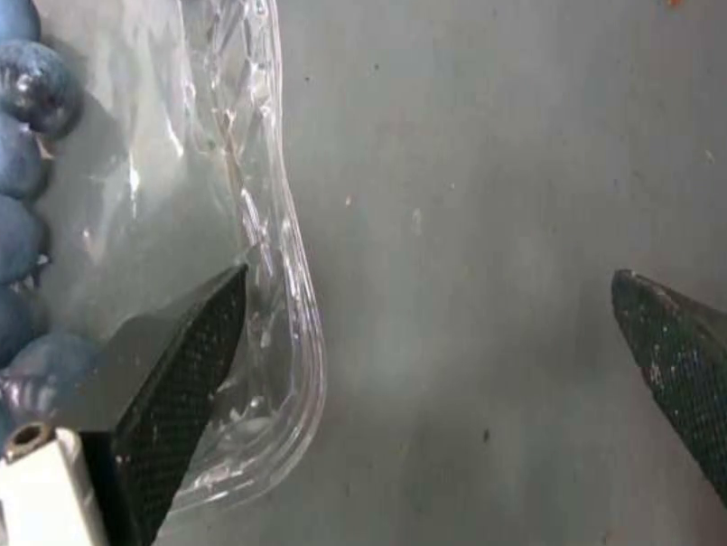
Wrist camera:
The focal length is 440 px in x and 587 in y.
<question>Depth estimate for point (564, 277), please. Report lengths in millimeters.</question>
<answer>I'd say 132 mm.</answer>
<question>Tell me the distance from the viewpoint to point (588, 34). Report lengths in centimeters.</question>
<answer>About 15.5 cm.</answer>
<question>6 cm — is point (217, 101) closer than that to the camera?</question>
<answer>Nope.</answer>
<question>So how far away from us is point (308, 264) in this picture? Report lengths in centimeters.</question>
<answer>Roughly 13.4 cm from the viewpoint.</answer>
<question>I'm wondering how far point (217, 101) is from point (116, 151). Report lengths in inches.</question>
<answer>Around 1.3 in, point to point.</answer>
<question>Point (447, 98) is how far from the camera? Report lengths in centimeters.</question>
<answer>Depth: 14.8 cm.</answer>
